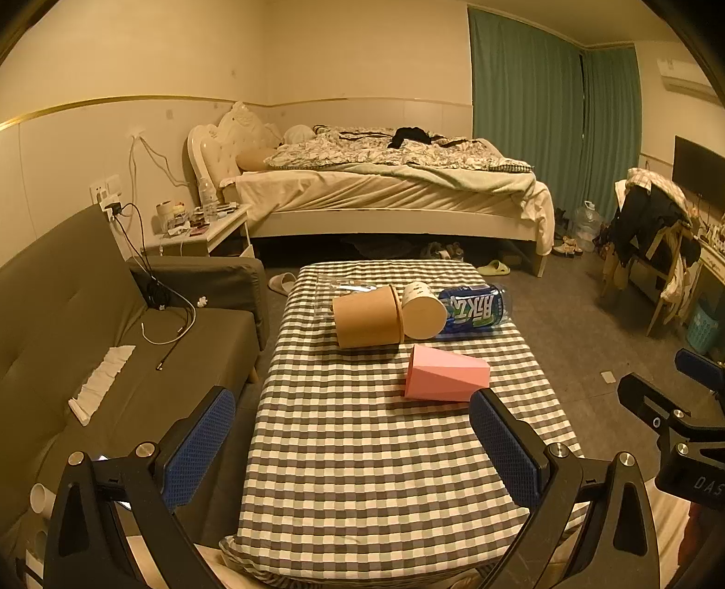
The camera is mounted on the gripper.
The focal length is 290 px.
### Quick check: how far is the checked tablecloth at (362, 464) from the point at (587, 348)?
About 138.3 centimetres, straight-line.

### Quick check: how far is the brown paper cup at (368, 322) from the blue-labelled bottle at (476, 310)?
About 16.8 centimetres, straight-line.

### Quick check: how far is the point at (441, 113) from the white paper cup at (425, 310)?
About 284.4 centimetres, straight-line.

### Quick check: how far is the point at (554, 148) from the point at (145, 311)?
About 395.8 centimetres, straight-line.

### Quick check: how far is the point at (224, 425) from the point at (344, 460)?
About 21.3 centimetres, straight-line.

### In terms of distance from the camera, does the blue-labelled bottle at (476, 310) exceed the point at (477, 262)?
no

